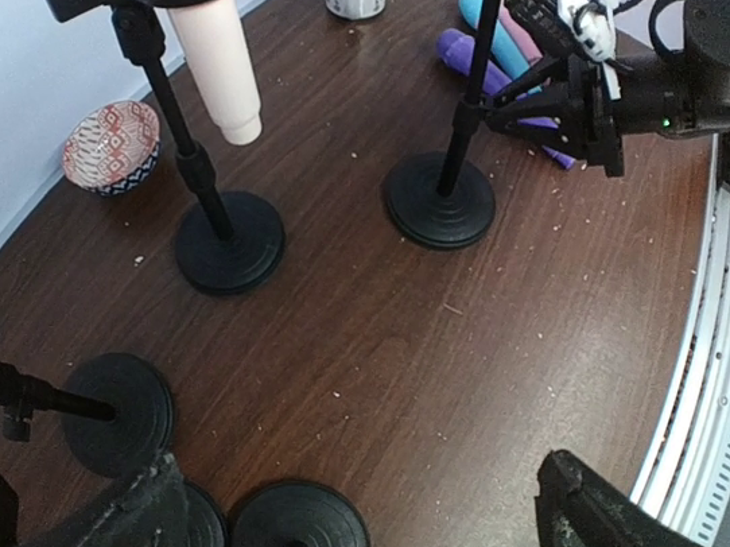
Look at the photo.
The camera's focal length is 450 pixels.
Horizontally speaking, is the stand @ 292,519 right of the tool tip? No.
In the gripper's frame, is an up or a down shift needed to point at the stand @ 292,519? For pointing at the stand @ 292,519, the required vertical shift in gripper coordinates is down.
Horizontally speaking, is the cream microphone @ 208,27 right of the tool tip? No.
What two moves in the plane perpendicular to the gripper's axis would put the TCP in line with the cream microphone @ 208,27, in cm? You'd move 7 centimetres to the left and 10 centimetres up.
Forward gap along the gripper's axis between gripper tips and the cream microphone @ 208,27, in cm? The cream microphone @ 208,27: 15 centimetres.
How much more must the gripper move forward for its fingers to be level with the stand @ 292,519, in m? 0.13 metres along the approach axis.
